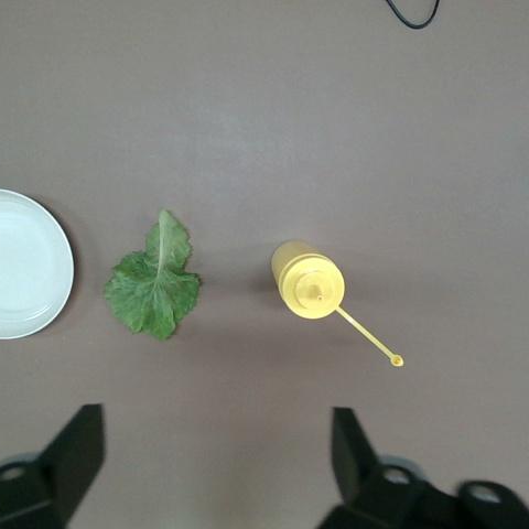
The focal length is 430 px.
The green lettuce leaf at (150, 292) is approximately 14.0 cm in width.
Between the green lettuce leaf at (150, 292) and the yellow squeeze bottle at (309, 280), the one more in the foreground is the yellow squeeze bottle.
